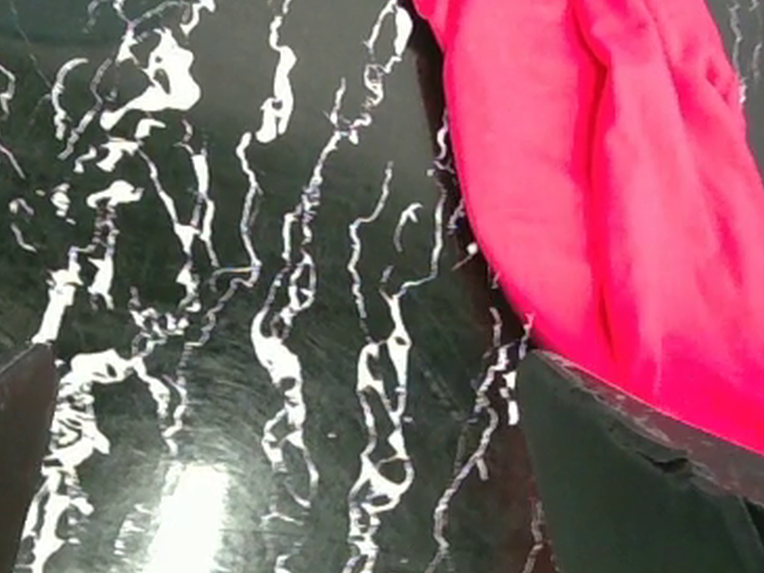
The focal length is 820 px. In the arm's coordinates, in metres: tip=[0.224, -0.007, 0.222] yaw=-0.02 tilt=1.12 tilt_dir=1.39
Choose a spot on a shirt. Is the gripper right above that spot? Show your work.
Shirt: pixel (608, 136)
Spot straight below the gripper: (124, 418)
Error right in the image ~ 0.239 m
Error up in the image ~ 0.152 m
Image right, in the arm's axes = (cos(yaw), sin(yaw)) = (cos(-0.02), sin(-0.02)) = (1.000, -0.020)
Image up, in the arm's axes = (-sin(yaw), cos(yaw)) = (0.020, 1.000)
Move = error right * image right + error up * image up = 0.239 * (1.000, -0.020) + 0.152 * (0.020, 1.000) = (0.242, 0.147) m
Target = tip + move = (0.224, -0.007) + (0.242, 0.147) = (0.466, 0.140) m
Length of the move = sqrt(0.242**2 + 0.147**2) = 0.283 m
Lined up (within 0.02 m)? 0.283 >= 0.02, so no
